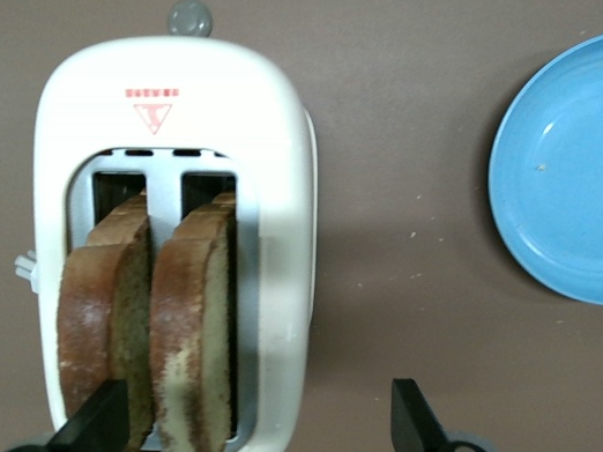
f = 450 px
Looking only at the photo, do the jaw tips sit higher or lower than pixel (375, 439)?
higher
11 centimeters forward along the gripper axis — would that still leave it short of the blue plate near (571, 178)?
yes
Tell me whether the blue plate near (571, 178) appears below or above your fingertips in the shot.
above
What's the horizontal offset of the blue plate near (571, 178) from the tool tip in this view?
22.5 centimeters right
